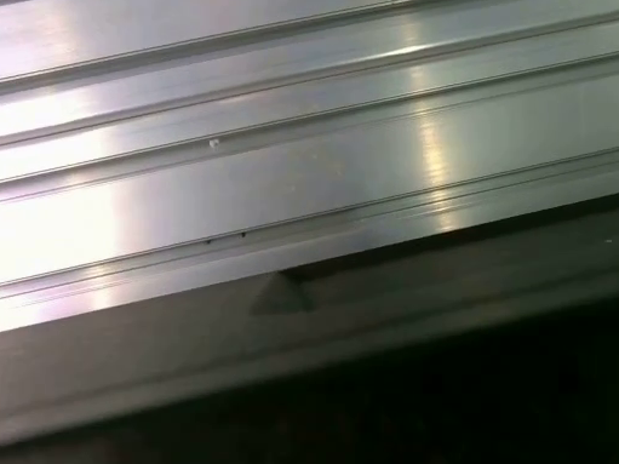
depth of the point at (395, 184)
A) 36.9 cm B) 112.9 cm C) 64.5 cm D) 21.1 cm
D
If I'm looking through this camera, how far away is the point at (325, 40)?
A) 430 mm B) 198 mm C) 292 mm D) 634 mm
B
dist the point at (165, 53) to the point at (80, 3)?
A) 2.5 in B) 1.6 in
B
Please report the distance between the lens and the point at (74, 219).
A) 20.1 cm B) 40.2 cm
A
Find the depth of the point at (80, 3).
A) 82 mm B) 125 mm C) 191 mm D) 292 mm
C
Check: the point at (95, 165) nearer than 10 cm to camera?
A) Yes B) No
B
